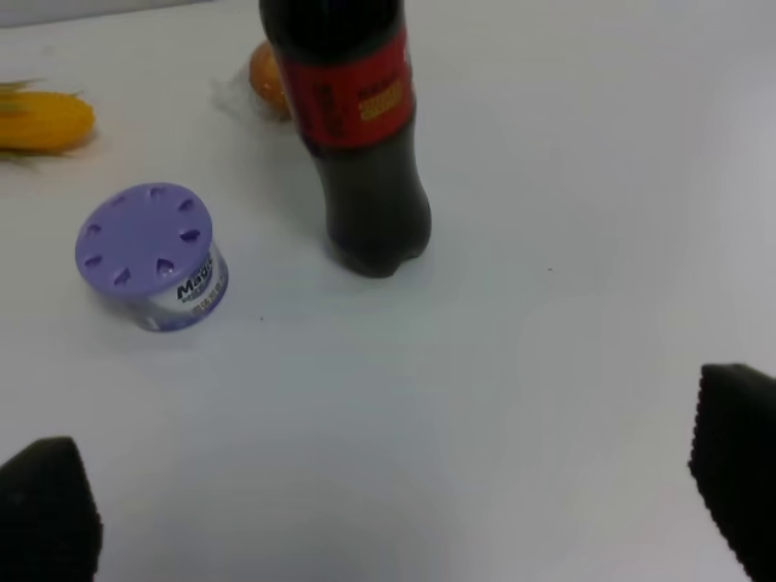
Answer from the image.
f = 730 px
Looking at the purple-lidded canister, how wide is it, in m? Roughly is fine. Answer: approximately 0.07 m
camera to the bottle at pixel x=341, y=49 distance pls
Use m. Roughly is fine. Answer: approximately 0.30 m
